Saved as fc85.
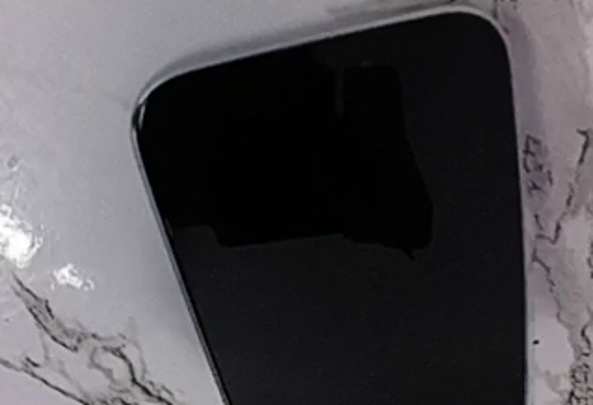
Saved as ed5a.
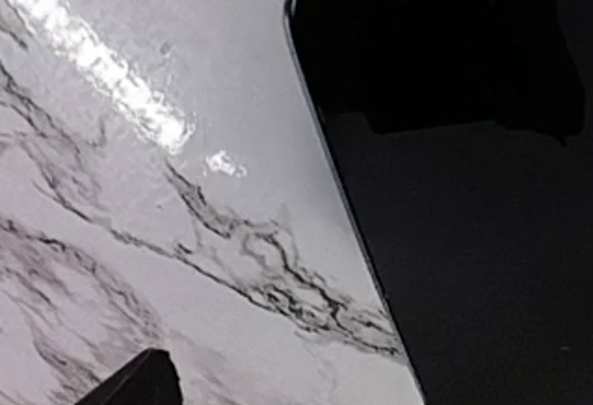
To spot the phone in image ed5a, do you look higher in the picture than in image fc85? yes
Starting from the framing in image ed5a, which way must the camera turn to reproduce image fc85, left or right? right
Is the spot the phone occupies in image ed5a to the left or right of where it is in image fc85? right
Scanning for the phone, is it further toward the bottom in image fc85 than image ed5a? yes
